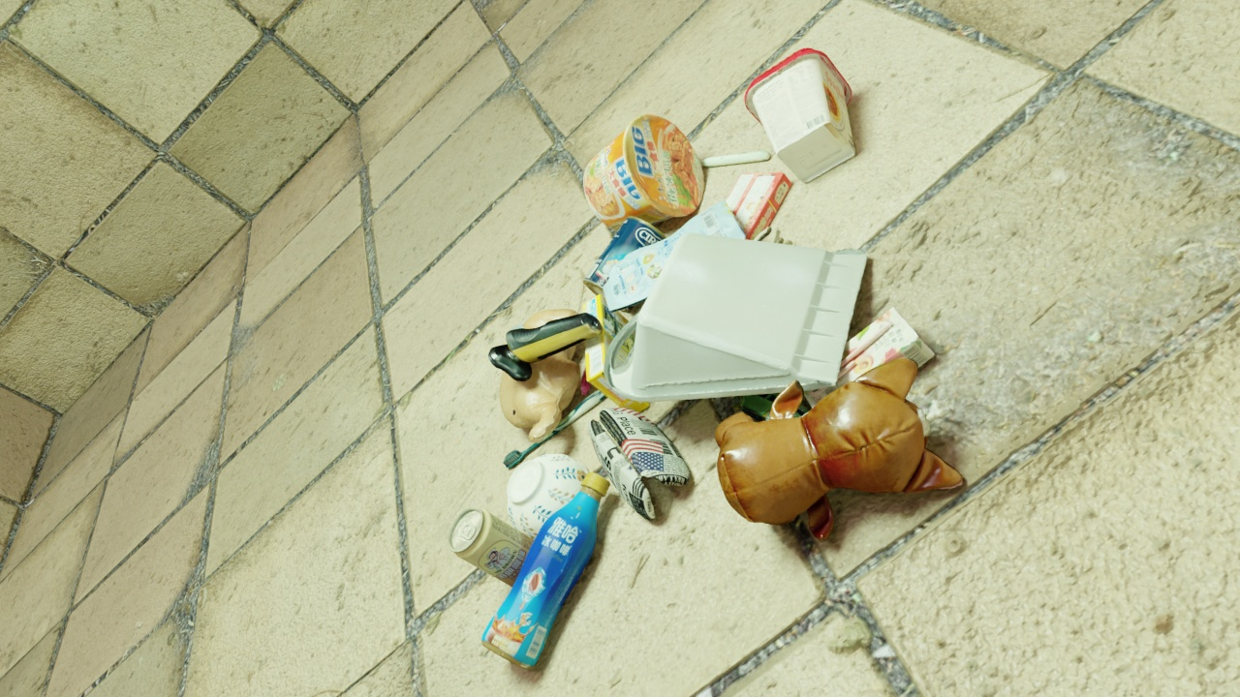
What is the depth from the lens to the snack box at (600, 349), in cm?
110.1
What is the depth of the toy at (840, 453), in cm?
79.8
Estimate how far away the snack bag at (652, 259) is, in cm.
111.0
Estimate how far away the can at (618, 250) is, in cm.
120.8
